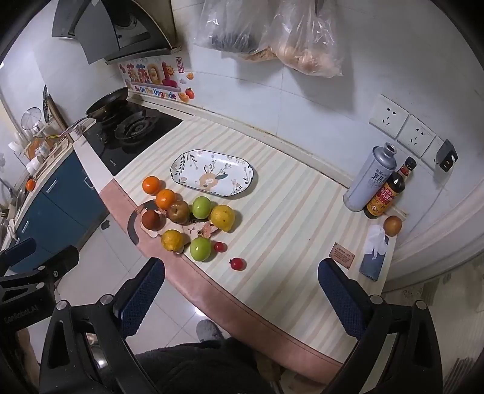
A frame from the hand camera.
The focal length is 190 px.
When rendering a z-buffer whose values increase with distance from the camera, which has the larger value, the tissue pack near [375, 255] or the gas stove near [130, 133]?
The gas stove
Which side of the brown apple near [178, 211], left or right from the camera's view, is nearer to the brown round fruit near [392, 225] for a hand to reach in?
Right
Which way do you tap the dark sauce bottle near [386, 194], left or right in this view, to close the gap between it and the gas stove near [130, 133]?
Left
Viewing this image upside down (turned, not mirrored), which side of the brown round fruit near [392, 225] is the brown apple near [178, 211] on, right or left?
Right
Suppose I mirror this picture across its vertical axis. Would the grey can near [371, 182] then appear on the right or left?
Left
Compared with the dark sauce bottle near [386, 194], does the gas stove near [130, 133] need the focus ring turned more toward minimum focus?
No
